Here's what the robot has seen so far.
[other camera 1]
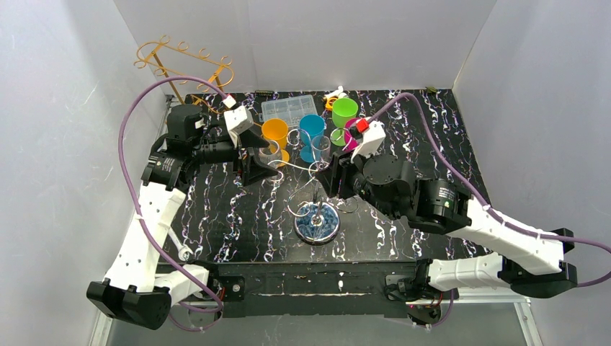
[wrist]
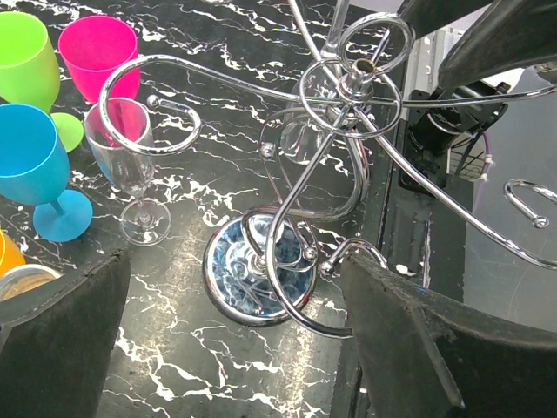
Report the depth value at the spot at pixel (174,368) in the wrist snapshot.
0.418m
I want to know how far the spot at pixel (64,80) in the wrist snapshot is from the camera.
0.556m
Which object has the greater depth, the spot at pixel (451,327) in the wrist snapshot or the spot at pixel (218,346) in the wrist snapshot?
The spot at pixel (218,346) in the wrist snapshot
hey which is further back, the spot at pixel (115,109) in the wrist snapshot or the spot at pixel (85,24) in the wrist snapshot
The spot at pixel (85,24) in the wrist snapshot
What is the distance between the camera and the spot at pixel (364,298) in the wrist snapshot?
0.125m
